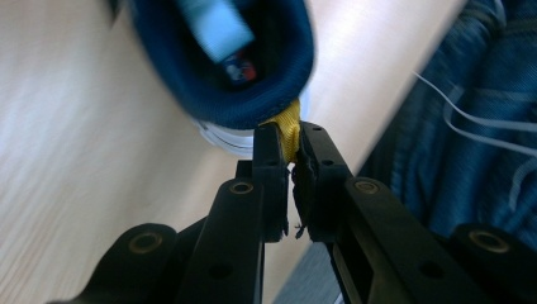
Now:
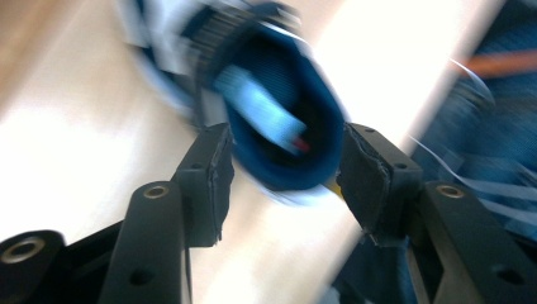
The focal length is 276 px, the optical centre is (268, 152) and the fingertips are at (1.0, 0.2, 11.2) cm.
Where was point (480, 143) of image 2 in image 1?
[488, 73]
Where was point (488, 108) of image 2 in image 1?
[497, 28]
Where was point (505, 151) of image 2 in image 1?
[525, 81]
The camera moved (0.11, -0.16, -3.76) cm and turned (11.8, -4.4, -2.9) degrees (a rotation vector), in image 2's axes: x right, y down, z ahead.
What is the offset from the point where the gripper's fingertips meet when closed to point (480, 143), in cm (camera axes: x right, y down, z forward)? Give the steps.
In image 1: (488, 73)
Lens distortion: small
Without the rotation = (488, 73) rotated by (-11.8, 4.4, 2.9) degrees = (519, 141)
Disparity in x = 519 − 480 = 39 px
Pixels from centre = 519 − 268 = 251 px
Depth = (focal length × move right − pixels from centre × move ahead) ÷ disparity = (276 × 0.11 − 251 × (-3.76)) ÷ 39 = (30.36 − (-943.76)) ÷ 39 = 974.12 ÷ 39 = 25.0 cm
Right of the camera ≈ 19.4 cm
Down from the camera ≈ -0.8 cm
From the fingertips = (right, down, depth) − fingertips = (19.4, -0.8, 25.0) − (1.0, 0.2, 11.2) = (18.4, -1.0, 13.8) cm
Would the fingertips close on that exact spot? no
